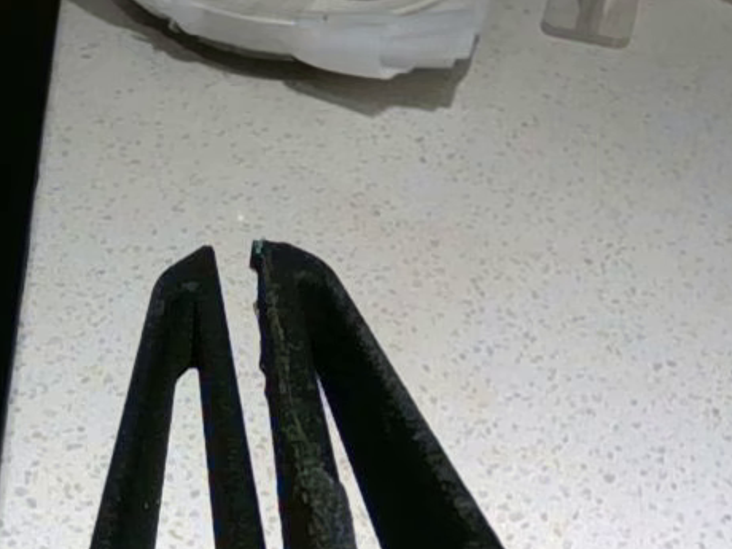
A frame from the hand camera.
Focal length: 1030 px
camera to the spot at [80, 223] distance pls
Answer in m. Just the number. 0.433
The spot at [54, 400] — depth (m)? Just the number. 0.370
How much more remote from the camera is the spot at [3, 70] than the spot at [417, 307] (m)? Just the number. 0.073
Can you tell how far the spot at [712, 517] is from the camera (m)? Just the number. 0.375
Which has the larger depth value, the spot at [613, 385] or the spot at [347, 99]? spot at [347, 99]
